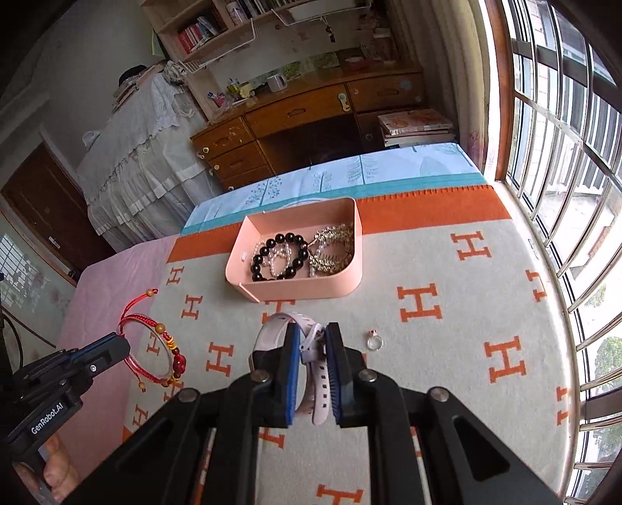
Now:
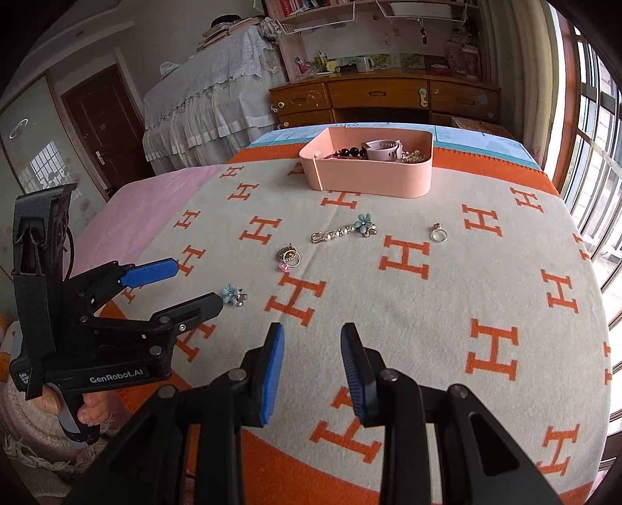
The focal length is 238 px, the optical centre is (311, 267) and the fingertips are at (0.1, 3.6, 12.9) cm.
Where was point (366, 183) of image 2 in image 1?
[297, 293]
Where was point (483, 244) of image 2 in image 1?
[422, 336]
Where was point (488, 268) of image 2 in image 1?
[426, 366]
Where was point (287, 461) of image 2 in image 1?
out of view
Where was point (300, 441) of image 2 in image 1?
out of view
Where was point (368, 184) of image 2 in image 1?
[300, 292]
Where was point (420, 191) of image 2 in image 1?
[352, 285]
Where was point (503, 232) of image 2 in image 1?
[443, 312]
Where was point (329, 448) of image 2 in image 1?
out of view
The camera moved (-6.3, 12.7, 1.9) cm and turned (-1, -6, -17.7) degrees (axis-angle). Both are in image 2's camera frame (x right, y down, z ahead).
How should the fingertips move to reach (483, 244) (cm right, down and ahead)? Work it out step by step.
Same point in image 1: (422, 336)
Lens distortion: too large to triangulate
Depth ~ 19.3 cm
Right of the camera ~ 17.3 cm
Down from the camera ~ -2.4 cm
From the fingertips = (right, down, depth) - fingertips = (17.3, -2.4, 19.3) - (0.1, 3.6, 12.9) = (17.2, -6.0, 6.4) cm
Between the fingers? no
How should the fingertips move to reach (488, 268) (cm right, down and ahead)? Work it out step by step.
Same point in image 1: (426, 366)
Lens distortion: too large to triangulate
Depth ~ 17.5 cm
Right of the camera ~ 16.2 cm
Down from the camera ~ 0.1 cm
From the fingertips = (right, down, depth) - fingertips = (16.2, 0.1, 17.5) - (0.1, 3.6, 12.9) = (16.1, -3.5, 4.6) cm
Between the fingers? no
